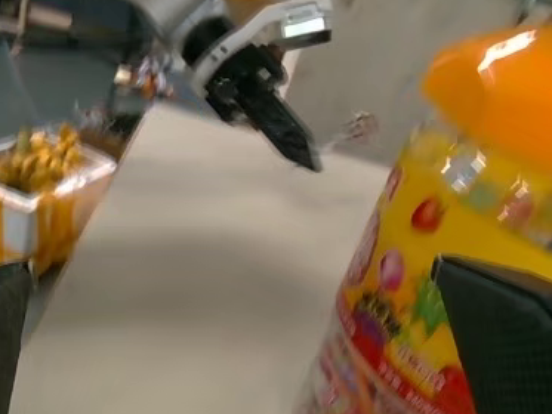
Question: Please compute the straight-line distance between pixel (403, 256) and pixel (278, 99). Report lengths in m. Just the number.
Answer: 0.241

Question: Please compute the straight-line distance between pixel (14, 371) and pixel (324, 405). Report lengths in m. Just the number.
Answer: 0.216

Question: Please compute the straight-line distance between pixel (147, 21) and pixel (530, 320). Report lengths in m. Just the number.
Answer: 0.407

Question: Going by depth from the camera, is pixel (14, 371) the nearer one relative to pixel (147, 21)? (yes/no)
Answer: yes

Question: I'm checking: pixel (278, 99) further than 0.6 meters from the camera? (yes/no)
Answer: no

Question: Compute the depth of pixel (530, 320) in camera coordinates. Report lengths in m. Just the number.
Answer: 0.077

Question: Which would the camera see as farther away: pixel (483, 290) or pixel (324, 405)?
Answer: pixel (324, 405)

